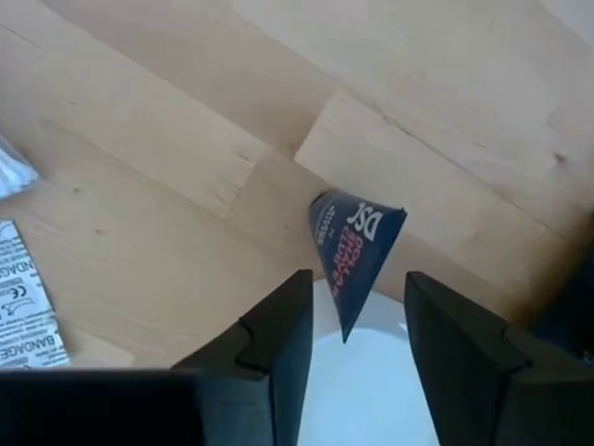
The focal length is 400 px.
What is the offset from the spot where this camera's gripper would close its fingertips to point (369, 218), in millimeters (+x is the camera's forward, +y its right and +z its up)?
(29, 7, 20)

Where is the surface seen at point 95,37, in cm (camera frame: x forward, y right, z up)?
(19.9, -9.6, 8.9)

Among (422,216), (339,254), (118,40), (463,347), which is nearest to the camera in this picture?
(463,347)

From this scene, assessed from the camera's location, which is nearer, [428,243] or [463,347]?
[463,347]

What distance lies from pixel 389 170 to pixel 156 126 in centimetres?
12.4

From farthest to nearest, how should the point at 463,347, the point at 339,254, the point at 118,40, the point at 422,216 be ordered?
the point at 422,216
the point at 118,40
the point at 339,254
the point at 463,347

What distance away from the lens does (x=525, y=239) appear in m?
0.231

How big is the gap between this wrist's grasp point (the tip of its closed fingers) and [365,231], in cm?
3.3

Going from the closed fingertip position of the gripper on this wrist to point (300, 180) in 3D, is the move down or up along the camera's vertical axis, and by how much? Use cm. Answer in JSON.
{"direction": "up", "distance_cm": 4.1}

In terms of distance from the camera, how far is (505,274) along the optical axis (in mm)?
235

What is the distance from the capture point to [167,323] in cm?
23.2

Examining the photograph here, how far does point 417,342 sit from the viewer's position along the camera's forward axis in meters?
0.092

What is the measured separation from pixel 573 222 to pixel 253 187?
192 millimetres

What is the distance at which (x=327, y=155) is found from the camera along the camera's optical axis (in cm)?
21.6

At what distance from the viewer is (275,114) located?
0.689 ft

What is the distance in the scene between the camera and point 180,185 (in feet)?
0.708

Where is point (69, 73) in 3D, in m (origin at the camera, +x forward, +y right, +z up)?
(0.202, -0.110, 0.072)

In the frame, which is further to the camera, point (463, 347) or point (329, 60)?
point (329, 60)

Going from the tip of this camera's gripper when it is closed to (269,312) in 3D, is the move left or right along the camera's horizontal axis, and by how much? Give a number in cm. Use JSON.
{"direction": "left", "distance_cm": 2.4}

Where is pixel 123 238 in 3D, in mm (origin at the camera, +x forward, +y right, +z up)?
(220, -92, -8)

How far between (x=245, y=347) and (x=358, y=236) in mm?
83

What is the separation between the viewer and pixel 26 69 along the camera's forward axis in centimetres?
20.1

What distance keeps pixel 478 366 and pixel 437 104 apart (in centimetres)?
17.8

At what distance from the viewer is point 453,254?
231 mm

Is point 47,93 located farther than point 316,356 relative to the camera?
No

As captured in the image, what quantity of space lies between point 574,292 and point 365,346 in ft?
0.402

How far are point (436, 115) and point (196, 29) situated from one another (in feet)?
0.430
